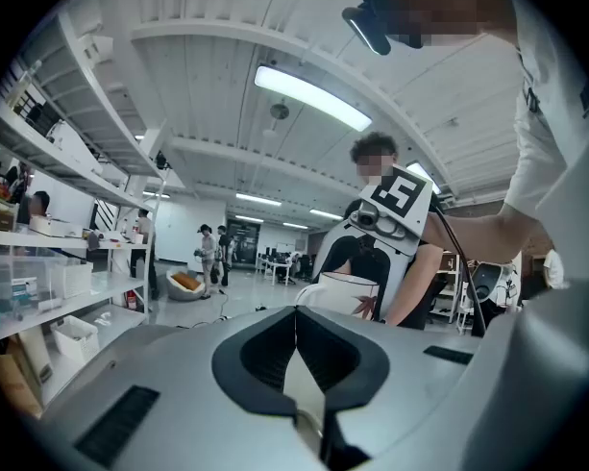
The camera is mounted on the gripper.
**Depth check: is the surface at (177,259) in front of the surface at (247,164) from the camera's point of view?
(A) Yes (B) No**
B

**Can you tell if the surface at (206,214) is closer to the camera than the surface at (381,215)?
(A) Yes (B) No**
B

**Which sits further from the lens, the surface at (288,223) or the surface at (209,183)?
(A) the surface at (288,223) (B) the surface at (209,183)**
A

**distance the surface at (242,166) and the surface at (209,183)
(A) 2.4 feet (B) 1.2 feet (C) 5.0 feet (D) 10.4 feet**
C

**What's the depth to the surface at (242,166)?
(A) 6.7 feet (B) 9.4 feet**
B

